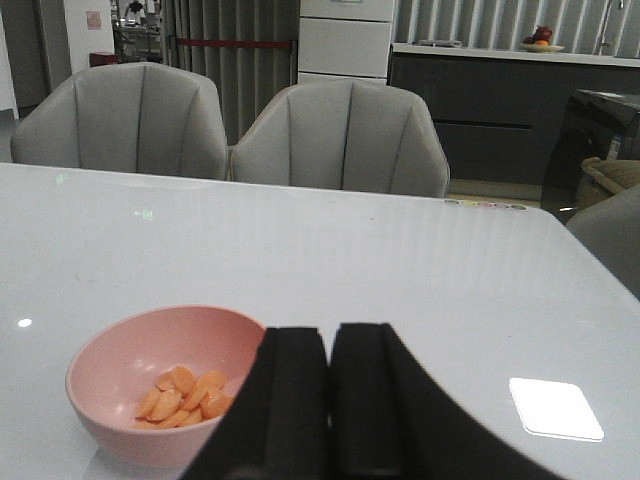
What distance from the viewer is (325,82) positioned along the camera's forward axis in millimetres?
1183

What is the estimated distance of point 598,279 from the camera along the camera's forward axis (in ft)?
1.999

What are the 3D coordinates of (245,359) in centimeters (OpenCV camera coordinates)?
(-5.6, 10.2, 38.5)

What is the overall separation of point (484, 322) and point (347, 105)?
77.1 centimetres

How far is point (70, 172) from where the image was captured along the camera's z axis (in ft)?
2.953

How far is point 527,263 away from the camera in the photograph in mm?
640

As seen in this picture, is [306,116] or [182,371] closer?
[182,371]

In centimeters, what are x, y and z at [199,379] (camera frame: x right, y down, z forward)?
(-9.0, 11.5, 37.9)

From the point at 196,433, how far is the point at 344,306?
0.849ft

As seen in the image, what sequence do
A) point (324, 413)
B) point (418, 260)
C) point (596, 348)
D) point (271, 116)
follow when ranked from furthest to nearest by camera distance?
point (271, 116), point (418, 260), point (596, 348), point (324, 413)

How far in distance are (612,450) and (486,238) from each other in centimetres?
38.4

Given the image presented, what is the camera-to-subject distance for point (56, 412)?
36.1cm

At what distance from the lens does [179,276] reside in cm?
56.1

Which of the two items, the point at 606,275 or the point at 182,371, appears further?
the point at 606,275

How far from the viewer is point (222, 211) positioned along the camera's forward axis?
29.79 inches

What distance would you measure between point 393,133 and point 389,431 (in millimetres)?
1076

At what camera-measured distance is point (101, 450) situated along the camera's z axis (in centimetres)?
33.1

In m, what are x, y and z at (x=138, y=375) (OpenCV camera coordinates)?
(-0.134, 0.111, 0.373)

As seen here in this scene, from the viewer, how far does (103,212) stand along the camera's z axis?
728 mm

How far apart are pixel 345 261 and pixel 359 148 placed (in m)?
0.581

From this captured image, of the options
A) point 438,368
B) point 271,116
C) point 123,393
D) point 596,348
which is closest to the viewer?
point 123,393

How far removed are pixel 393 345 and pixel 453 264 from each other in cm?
54.8

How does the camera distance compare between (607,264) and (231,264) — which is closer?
(231,264)
